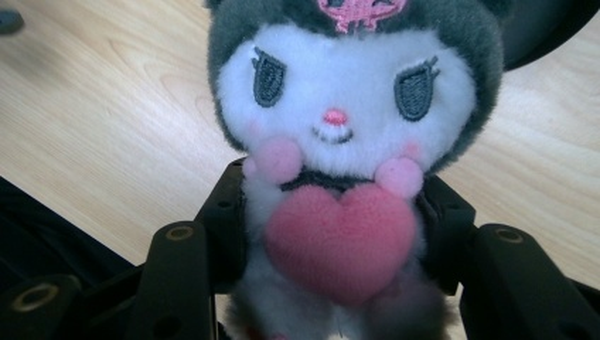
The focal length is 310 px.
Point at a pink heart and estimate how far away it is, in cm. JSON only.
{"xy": [338, 242], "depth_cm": 6.8}
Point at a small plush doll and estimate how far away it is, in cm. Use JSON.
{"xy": [355, 81], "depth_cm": 6.5}
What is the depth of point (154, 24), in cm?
21.6
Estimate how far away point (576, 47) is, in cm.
19.3
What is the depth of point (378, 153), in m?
0.07
